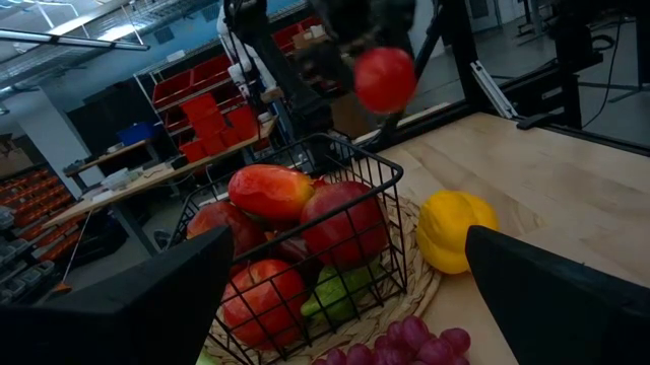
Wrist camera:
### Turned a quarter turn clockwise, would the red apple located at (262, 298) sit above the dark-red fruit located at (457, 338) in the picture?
yes

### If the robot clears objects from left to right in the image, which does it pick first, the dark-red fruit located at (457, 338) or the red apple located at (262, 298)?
the red apple

